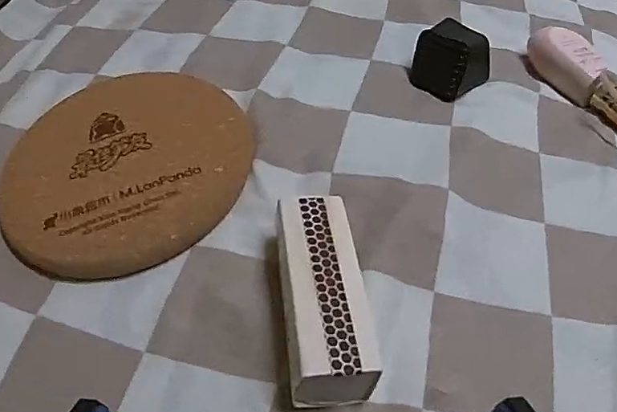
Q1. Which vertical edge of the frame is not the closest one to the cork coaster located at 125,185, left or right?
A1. right

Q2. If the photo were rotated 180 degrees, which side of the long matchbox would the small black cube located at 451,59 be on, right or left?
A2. left

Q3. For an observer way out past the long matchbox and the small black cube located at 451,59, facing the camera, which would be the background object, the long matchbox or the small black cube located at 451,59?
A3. the long matchbox

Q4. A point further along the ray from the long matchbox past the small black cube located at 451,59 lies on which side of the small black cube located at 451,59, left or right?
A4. right

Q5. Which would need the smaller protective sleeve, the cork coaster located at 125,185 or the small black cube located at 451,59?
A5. the small black cube

